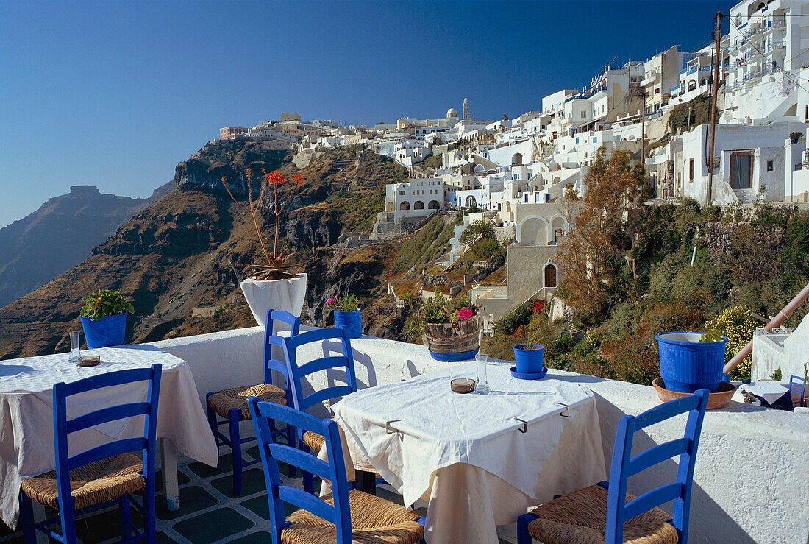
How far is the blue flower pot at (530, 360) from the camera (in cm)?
198.5
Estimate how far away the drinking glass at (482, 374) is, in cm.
185.9
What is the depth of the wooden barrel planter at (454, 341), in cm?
247.4
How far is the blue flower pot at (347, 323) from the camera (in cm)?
318.2
